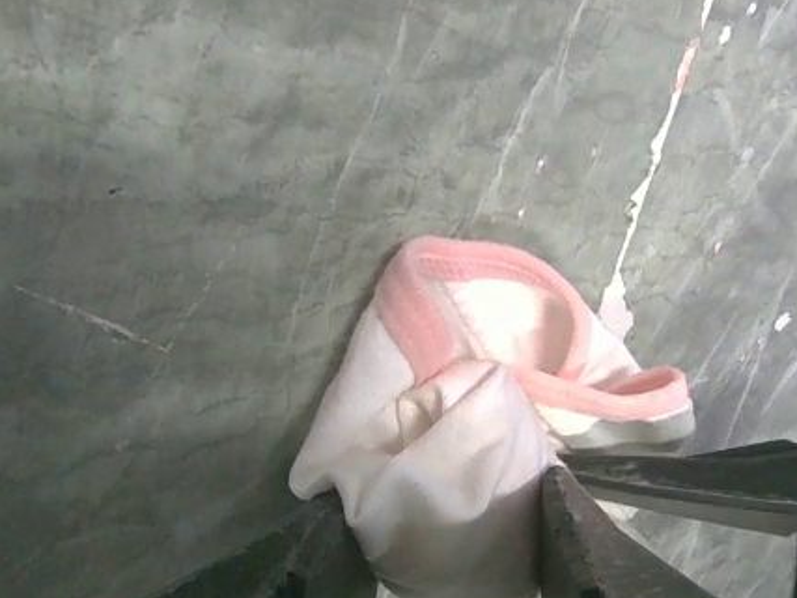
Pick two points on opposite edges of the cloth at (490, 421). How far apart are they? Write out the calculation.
True span: about 6.3 cm
Edges: (385, 581), (576, 293)
Span in the image = sqrt((576 - 385)^2 + (581 - 293)^2) = 346 px
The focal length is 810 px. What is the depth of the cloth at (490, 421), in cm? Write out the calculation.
Distance = focal length * true span / span in the image = 810 * 6.3 / 346 = 14.7 cm
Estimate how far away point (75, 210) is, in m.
0.098
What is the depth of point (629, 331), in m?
0.186
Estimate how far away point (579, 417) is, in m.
0.161
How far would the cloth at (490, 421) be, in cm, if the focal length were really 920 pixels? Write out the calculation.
Distance = focal length * true span / span in the image = 920 * 6.3 / 346 = 16.8 cm
